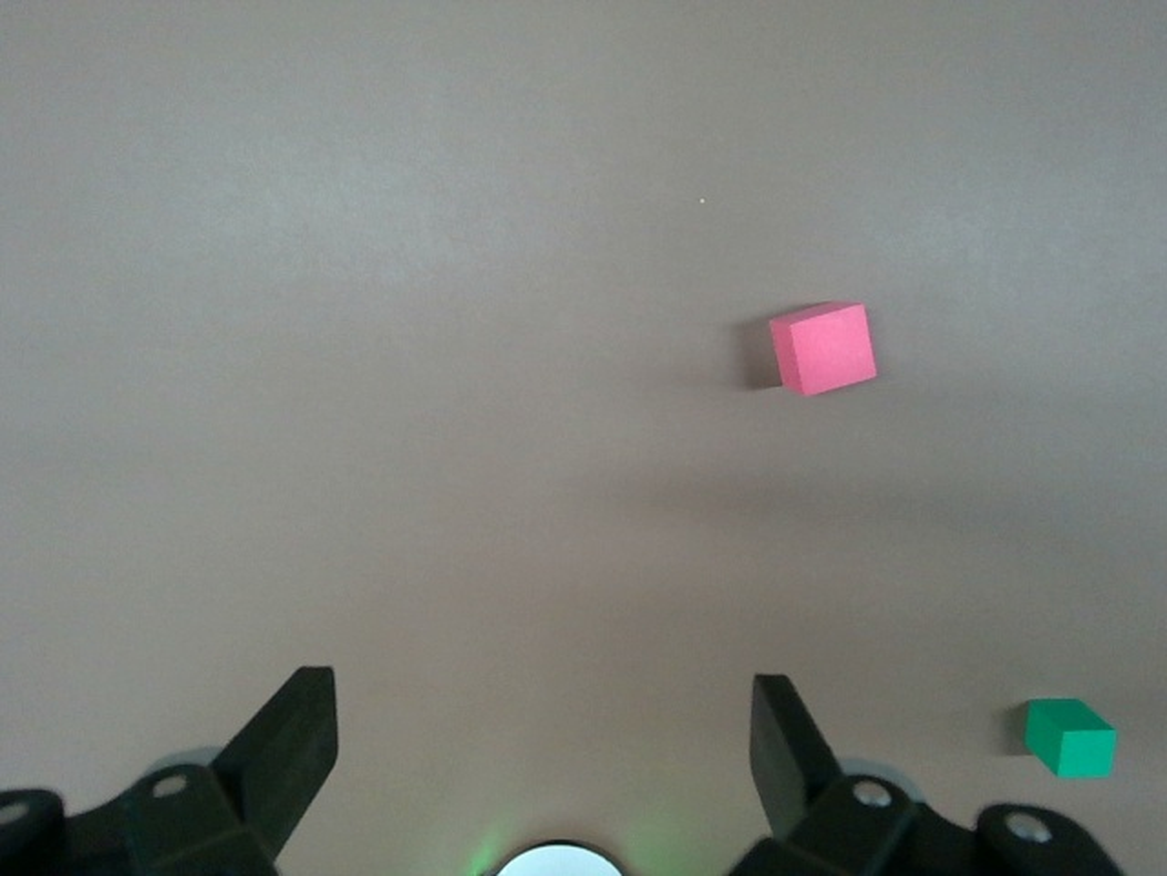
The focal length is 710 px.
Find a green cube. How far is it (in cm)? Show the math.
Position in the image: (1069, 738)
Edges: (1071, 699), (1071, 776)
Size in the image = 776 − 699 = 77 px
True size ≈ 6.9 cm
Depth = focal length × true size / size in the image = 710 × 6.9 / 77 = 63.6 cm
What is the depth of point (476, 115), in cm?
56.6
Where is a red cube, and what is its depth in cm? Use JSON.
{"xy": [825, 349], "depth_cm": 55.1}
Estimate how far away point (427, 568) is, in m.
0.654
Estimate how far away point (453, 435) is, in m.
0.625
